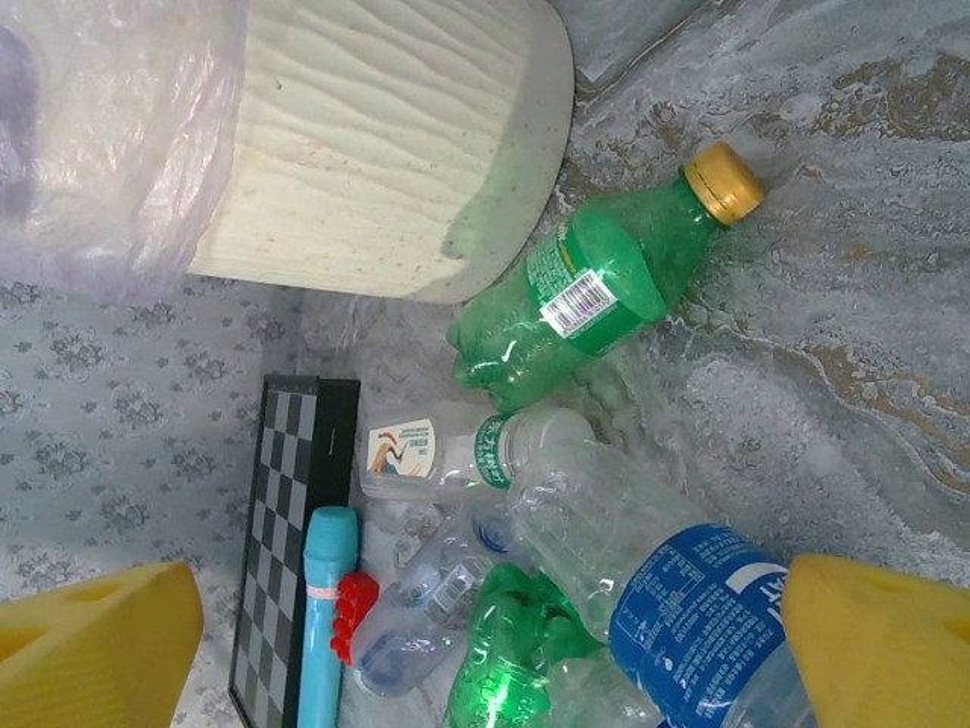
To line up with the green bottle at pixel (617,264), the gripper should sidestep right.
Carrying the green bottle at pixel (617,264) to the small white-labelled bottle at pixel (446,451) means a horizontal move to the left in the frame.
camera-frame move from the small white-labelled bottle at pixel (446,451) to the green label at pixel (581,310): 6 cm right, 7 cm up and 6 cm back
